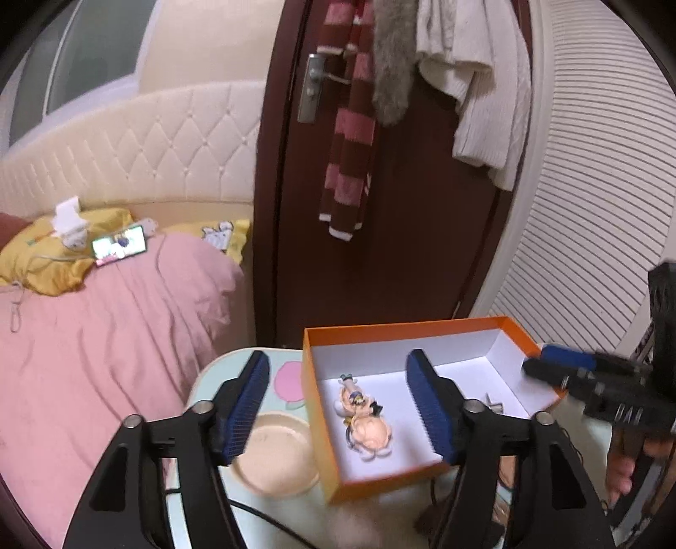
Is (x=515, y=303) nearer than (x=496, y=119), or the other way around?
(x=496, y=119)

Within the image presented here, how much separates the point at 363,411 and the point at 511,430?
0.140 m

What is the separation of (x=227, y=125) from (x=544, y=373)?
76.5cm

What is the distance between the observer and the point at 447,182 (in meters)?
0.659

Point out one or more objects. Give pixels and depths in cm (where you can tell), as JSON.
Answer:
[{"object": "dark brown door", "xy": [423, 237], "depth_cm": 74.8}, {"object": "round cream-coloured shallow dish", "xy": [275, 457], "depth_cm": 17.3}, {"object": "pale mint tabletop", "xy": [220, 371], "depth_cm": 22.7}, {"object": "pink quilt", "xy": [104, 338]}, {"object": "shallow orange cardboard box", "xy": [383, 479], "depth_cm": 10.6}]

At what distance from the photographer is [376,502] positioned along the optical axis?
0.138 metres

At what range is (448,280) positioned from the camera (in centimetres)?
84.2

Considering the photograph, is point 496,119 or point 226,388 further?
point 496,119

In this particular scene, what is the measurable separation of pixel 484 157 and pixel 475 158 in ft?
0.082

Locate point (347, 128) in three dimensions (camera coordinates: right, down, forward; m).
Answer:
(0.023, -0.356, 0.508)

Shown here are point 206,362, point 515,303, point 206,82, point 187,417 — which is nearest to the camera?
point 187,417

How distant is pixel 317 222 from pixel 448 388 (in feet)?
2.158

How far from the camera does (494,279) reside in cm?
80.4

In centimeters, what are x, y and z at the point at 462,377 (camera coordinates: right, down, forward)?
(14.0, 10.1, 25.5)

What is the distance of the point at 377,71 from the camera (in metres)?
0.418

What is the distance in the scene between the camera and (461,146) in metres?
0.558

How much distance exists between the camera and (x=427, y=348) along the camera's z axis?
0.803 ft

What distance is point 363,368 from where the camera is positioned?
0.775 ft
